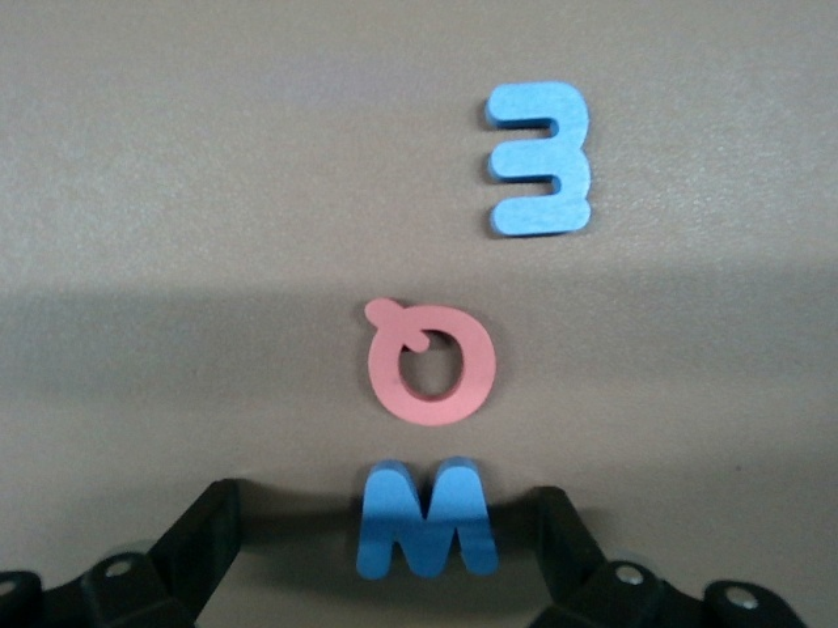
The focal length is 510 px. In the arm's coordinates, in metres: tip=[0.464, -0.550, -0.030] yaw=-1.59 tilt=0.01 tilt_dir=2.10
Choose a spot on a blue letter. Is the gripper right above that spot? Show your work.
Blue letter: at (390, 520)
Spot straight below the gripper: (391, 511)
Offset right in the image ≈ 0.003 m
Offset up in the image ≈ 0.011 m
Image right, in the arm's axes = (cos(yaw), sin(yaw)) = (cos(-1.59), sin(-1.59)) = (-0.019, -1.000)
Image up, in the arm's axes = (-sin(yaw), cos(yaw)) = (1.000, -0.019)
Move = offset right × image right + offset up × image up = 0.003 × (-0.019, -1.000) + 0.011 × (1.000, -0.019) = (0.011, -0.003) m
New position = tip + move = (0.464, -0.550) + (0.011, -0.003) = (0.475, -0.553) m
Length of the move = √(0.011² + (-0.003)²) = 0.011 m
Lined up (within 0.02 m)? 0.011 < 0.02, so yes
